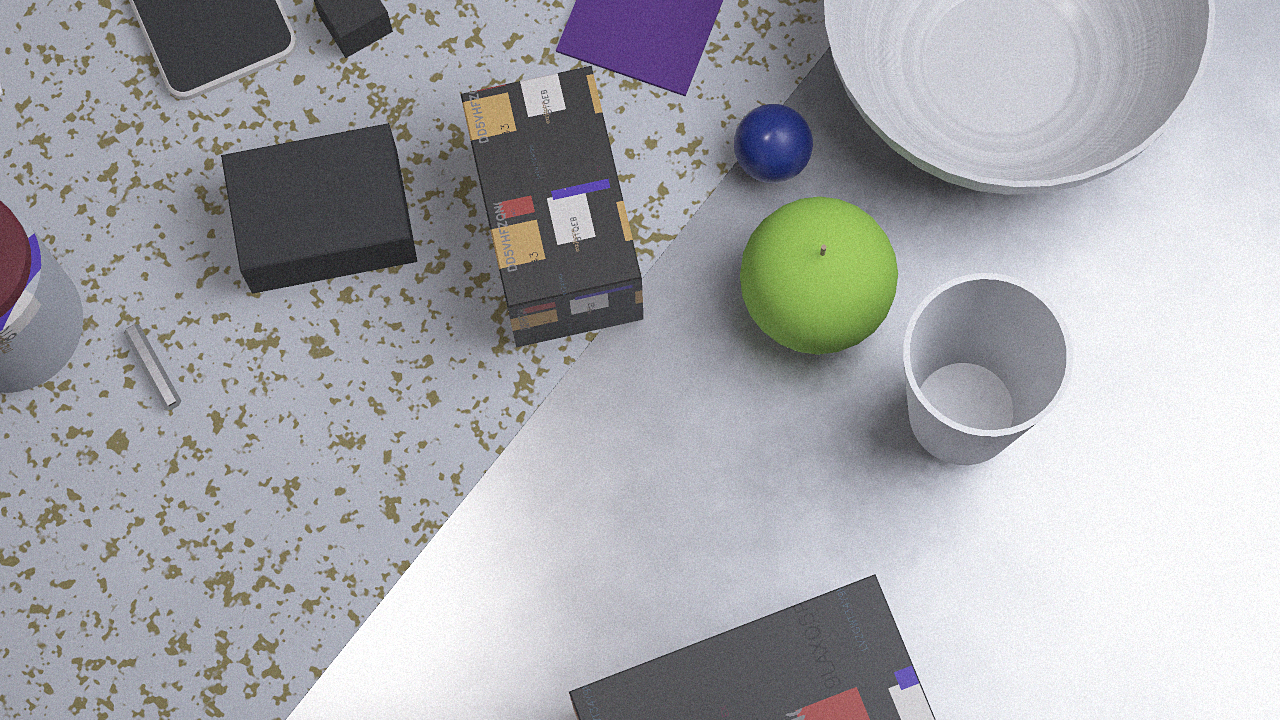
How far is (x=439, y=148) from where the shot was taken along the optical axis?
1359 mm

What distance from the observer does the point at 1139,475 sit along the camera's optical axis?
1310 mm

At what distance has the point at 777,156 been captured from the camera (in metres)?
1.32

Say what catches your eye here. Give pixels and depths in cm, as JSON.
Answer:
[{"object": "box", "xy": [554, 206], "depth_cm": 127.4}, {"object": "ball", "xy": [773, 143], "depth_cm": 131.6}]

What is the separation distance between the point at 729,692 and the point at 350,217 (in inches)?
12.02

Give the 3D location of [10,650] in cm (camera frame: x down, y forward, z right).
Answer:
(14.3, 129.2, -31.1)

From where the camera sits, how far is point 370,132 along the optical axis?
1319mm

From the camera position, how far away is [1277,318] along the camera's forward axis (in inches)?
52.39

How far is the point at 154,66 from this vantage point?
4.507 feet

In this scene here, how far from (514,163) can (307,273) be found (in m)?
0.13

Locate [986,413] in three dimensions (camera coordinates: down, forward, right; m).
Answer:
(0.027, 1.315, 0.174)

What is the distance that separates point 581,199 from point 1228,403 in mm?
343

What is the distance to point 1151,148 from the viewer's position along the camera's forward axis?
135.6 cm

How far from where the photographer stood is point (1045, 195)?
135.0cm

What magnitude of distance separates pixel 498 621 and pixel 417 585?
44mm
